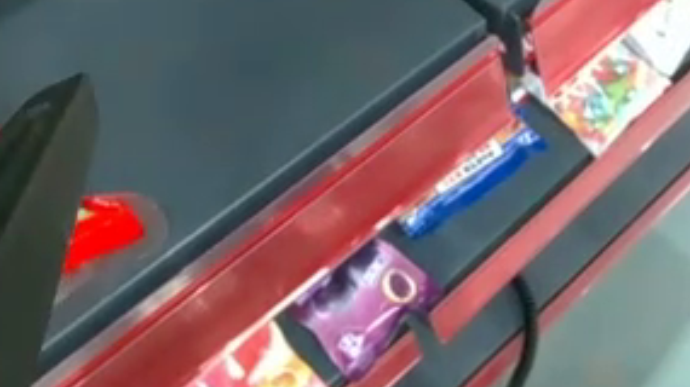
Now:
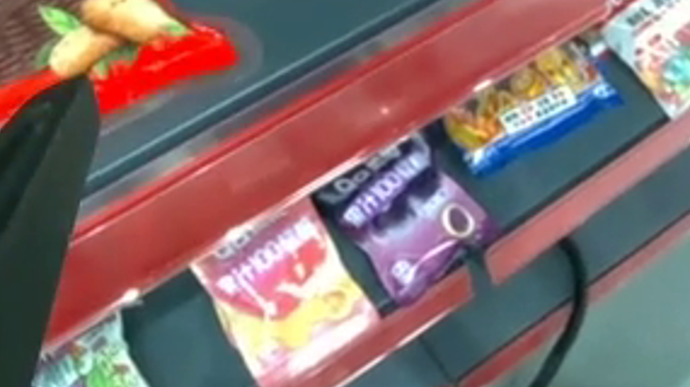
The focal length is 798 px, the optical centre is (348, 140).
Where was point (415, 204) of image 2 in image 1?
[355, 274]
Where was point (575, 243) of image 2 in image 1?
[521, 279]
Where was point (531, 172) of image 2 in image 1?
[466, 228]
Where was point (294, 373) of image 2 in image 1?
out of view
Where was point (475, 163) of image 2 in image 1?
[410, 225]
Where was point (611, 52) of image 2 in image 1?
[530, 97]
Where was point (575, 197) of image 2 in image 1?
[511, 246]
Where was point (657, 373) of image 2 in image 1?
out of view
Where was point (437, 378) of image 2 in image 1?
out of view
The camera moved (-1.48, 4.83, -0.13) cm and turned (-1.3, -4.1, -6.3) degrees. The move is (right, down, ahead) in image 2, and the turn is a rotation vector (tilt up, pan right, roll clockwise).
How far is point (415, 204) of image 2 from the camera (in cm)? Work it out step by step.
Same point in image 1: (355, 274)
Lens distortion: small
Corrected for the turn = (355, 274) rotated by (1.3, 4.1, 6.3) degrees = (398, 259)
Disparity in y = 259 − 204 = 55 px
Pixels from centre = 259 − 140 = 119 px
Depth = (focal length × move down − pixels from centre × move ahead) / disparity = (798 × 4.83 − 119 × (-0.13)) / 55 = (3854.34 − (-15.47)) / 55 = 3869.81 / 55 = 70.4 cm
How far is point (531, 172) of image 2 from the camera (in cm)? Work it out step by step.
Same point in image 1: (466, 228)
Lens distortion: small
Corrected for the turn = (466, 228) rotated by (1.3, 4.1, 6.3) degrees = (515, 226)
Disparity in y = 226 − 172 = 54 px
Pixels from centre = 226 − 140 = 86 px
Depth = (focal length × move down − pixels from centre × move ahead) / disparity = (798 × 4.83 − 86 × (-0.13)) / 54 = (3854.34 − (-11.18)) / 54 = 3865.52 / 54 = 71.6 cm
